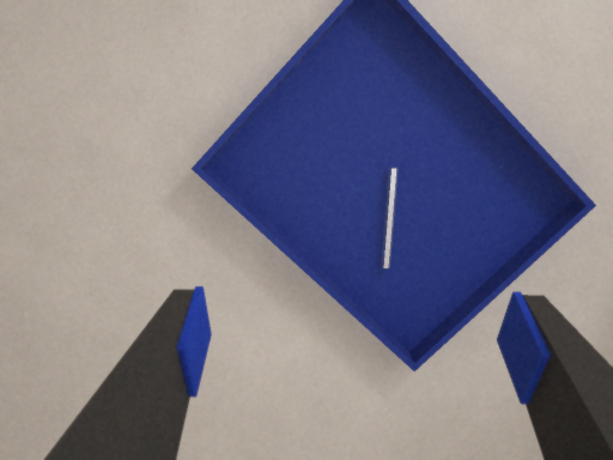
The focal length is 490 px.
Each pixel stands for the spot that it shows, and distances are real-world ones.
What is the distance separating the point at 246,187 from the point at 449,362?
7.67 inches

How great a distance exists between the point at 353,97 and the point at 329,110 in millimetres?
17

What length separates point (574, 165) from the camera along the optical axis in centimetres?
32.7

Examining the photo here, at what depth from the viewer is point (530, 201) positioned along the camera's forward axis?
1.079 ft

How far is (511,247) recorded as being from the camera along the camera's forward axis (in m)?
0.34

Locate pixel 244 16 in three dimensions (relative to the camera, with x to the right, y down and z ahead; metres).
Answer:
(-0.038, -0.133, 0.303)

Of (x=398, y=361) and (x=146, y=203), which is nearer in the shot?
(x=146, y=203)

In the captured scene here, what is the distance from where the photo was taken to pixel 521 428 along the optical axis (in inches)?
14.61

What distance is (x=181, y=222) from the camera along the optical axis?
332mm

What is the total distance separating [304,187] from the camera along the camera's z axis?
0.32 metres

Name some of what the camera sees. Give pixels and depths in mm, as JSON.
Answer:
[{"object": "tray", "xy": [443, 158], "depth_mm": 322}]

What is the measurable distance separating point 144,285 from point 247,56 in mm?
170

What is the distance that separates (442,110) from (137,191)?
208mm

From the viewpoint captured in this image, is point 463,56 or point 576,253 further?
point 576,253

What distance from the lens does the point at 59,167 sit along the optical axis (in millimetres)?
322

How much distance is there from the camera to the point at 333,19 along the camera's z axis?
286 millimetres

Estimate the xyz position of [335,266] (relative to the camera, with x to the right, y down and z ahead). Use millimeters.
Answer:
(20, 25, 337)

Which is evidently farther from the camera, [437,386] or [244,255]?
[437,386]
